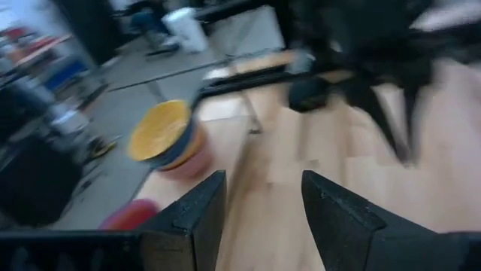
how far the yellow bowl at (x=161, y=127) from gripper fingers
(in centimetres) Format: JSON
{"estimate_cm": 35.3}

